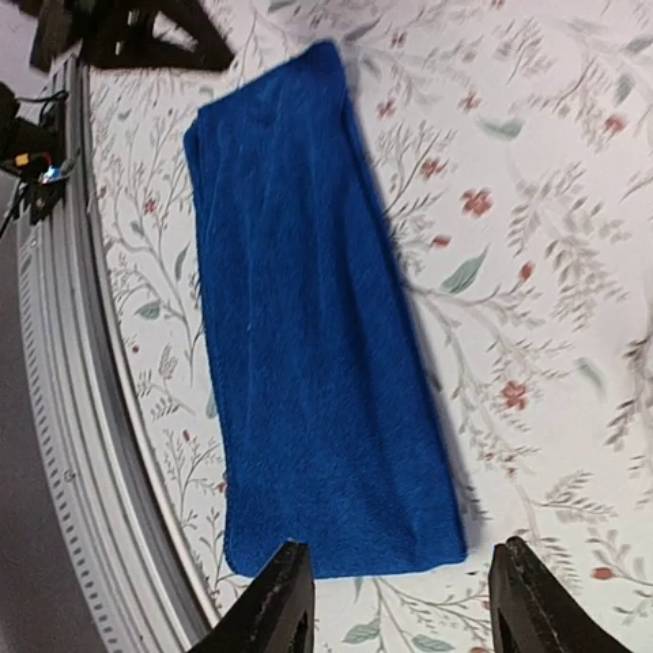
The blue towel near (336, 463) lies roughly 153 mm from the fingertips.
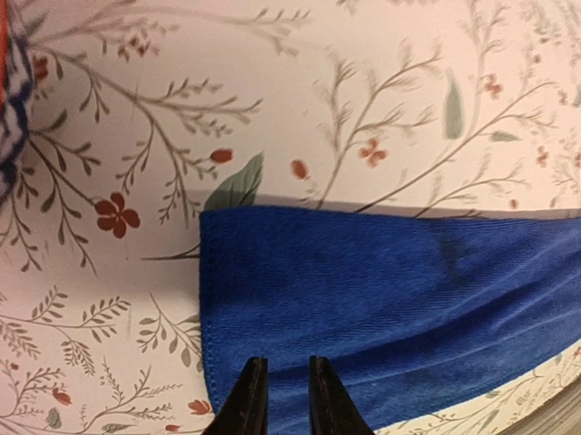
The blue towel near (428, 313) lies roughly 89 mm from the fingertips.
